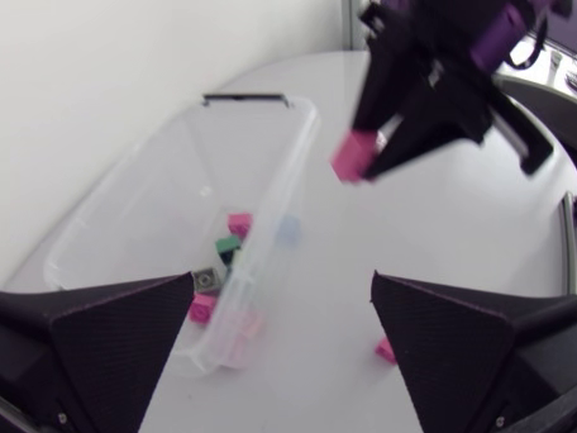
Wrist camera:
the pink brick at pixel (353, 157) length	0.037 meters
